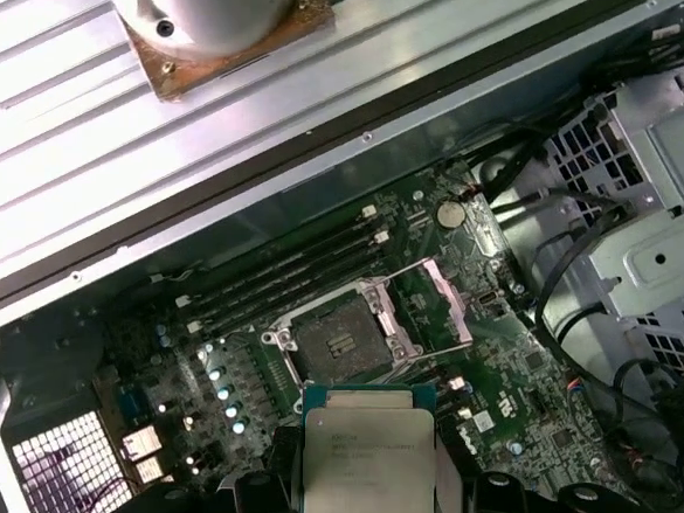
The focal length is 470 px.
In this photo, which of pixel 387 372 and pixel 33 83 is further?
pixel 33 83

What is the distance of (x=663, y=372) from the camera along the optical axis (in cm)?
34.3

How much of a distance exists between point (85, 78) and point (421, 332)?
0.338 metres

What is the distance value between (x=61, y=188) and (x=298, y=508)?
33.9 centimetres

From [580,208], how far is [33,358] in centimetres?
36.7

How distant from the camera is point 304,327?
33.7 cm

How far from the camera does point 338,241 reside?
342 mm

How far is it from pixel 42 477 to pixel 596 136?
374mm

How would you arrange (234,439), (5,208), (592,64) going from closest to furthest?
(592,64) < (234,439) < (5,208)

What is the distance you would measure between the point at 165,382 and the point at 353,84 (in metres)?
0.273

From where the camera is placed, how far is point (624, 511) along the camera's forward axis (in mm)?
99

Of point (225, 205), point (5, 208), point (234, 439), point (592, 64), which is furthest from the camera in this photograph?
point (5, 208)

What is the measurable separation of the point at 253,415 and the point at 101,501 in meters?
0.106

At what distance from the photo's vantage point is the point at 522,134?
0.364m

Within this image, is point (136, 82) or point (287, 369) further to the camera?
point (136, 82)

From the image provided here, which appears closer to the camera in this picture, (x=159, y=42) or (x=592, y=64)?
(x=592, y=64)

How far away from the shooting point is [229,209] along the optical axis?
19.7 centimetres

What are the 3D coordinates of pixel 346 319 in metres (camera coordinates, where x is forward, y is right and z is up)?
(0.337, 0.003, -0.046)

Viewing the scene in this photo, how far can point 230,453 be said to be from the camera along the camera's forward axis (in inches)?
13.11

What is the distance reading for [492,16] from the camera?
378mm

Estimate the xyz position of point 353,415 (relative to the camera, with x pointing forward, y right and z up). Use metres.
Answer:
(0.150, 0.004, -0.052)

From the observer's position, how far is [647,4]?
0.201m

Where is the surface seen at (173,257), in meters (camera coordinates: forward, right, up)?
(0.275, -0.100, -0.001)
